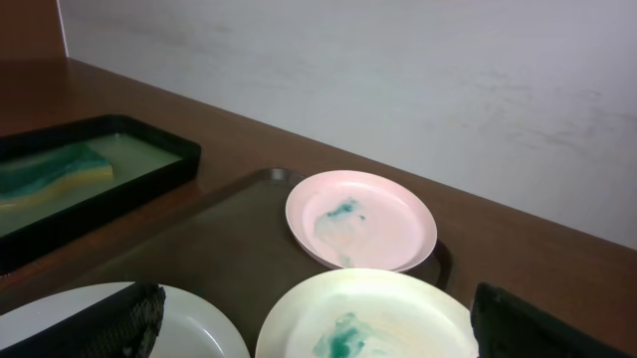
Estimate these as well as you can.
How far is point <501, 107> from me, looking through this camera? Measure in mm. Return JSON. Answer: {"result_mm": 537}
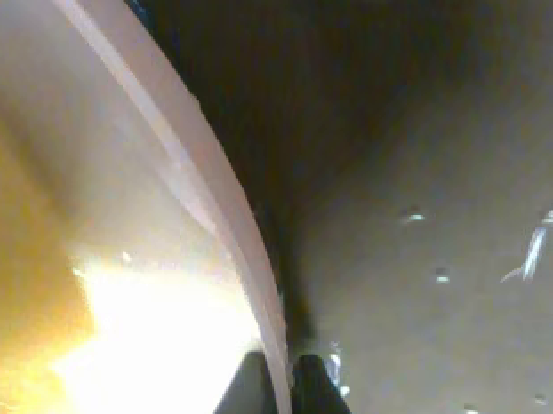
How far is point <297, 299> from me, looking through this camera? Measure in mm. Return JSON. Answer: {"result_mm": 99}
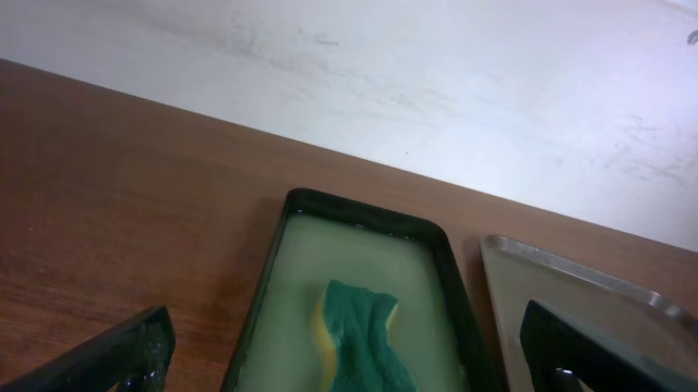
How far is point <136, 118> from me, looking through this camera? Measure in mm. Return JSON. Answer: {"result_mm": 516}
